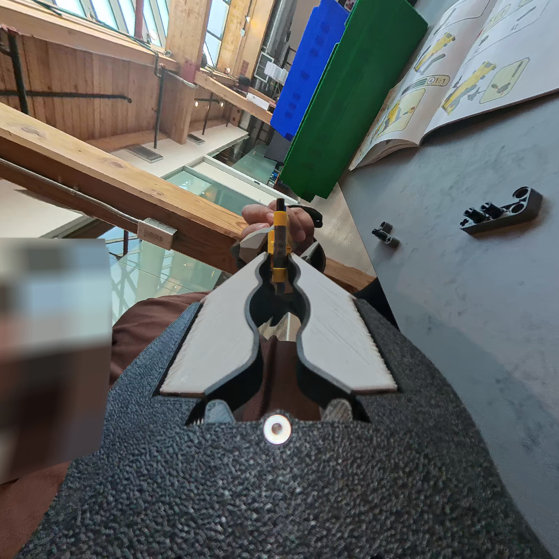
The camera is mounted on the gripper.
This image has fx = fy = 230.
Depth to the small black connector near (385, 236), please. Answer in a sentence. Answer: I'd say 7.9 inches.
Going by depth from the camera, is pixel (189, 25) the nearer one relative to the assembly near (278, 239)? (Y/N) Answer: N
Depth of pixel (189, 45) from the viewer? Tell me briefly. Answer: Close to 160.1 inches.
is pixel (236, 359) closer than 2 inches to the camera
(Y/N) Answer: N
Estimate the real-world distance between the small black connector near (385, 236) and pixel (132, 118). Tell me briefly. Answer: Roughly 212.4 inches in a straight line.
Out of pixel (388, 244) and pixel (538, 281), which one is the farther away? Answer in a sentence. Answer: I'd go with pixel (388, 244).
